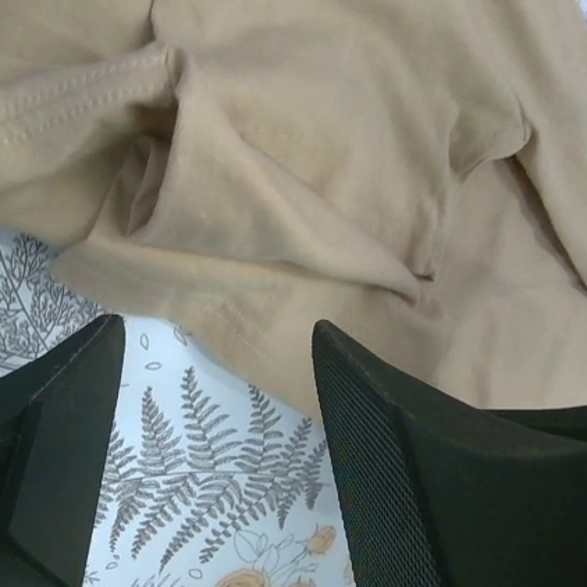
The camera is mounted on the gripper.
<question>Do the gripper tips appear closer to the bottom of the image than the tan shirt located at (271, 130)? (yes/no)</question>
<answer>yes</answer>
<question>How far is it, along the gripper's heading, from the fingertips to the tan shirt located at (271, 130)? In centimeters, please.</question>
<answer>8.8 cm</answer>
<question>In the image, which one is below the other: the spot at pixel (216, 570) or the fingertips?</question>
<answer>the spot at pixel (216, 570)</answer>
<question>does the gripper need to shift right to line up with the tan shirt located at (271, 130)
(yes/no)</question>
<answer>yes</answer>
